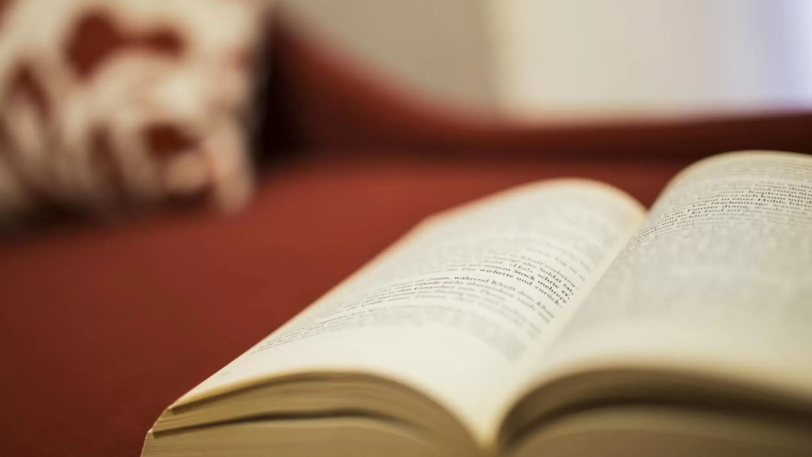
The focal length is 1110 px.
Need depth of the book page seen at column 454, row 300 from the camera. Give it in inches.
approximately 15.1 in

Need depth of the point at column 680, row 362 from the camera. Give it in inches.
approximately 12.2 in

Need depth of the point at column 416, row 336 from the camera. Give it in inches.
approximately 14.2 in

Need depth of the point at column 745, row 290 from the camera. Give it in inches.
approximately 13.3 in

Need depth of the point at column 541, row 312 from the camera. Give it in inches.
approximately 15.2 in

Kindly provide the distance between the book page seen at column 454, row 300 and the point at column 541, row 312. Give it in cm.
approximately 3.1 cm

